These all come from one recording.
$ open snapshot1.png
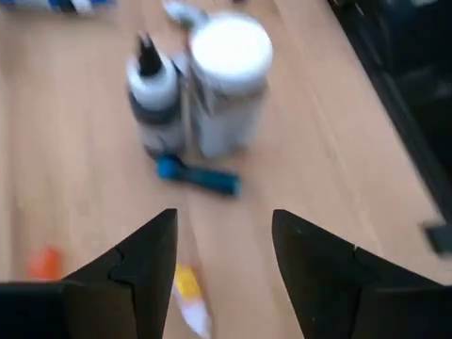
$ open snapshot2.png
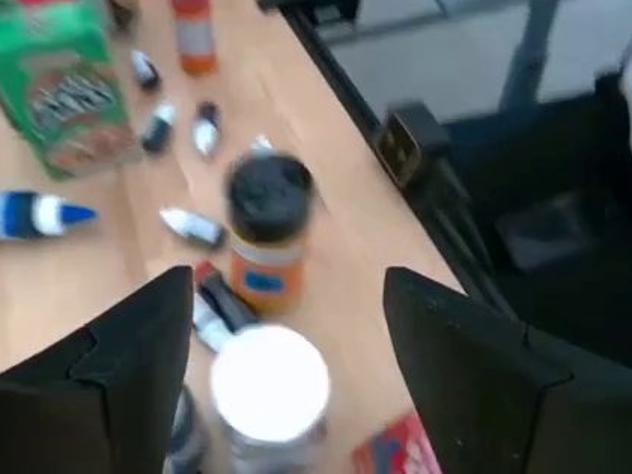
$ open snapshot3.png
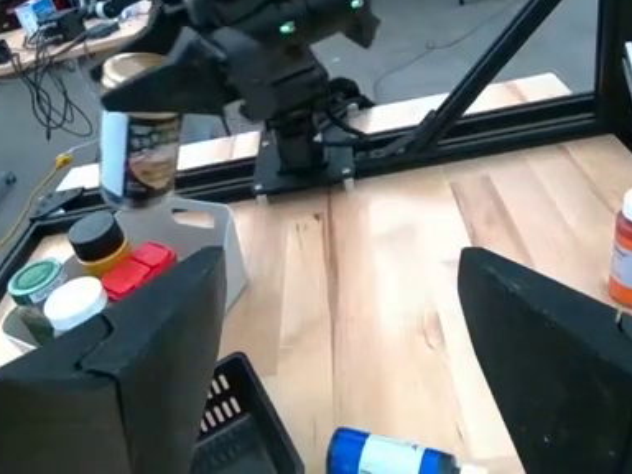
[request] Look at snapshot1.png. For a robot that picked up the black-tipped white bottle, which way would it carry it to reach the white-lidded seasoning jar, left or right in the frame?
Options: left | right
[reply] right
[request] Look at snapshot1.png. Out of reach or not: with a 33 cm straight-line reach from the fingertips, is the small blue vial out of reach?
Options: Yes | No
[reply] No
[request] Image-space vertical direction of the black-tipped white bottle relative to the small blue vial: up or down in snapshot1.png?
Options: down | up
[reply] up
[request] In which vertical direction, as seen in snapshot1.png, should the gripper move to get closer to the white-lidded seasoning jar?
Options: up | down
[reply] up
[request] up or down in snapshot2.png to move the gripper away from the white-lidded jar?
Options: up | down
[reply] up
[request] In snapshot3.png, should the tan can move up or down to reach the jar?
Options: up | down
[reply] down
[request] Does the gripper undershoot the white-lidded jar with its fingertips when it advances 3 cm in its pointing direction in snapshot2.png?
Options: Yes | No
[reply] Yes
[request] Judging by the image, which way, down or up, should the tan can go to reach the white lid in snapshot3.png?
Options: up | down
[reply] down
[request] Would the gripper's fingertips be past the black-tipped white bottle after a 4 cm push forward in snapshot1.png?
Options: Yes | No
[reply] No
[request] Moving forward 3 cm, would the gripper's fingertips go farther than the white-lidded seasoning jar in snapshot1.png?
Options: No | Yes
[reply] No
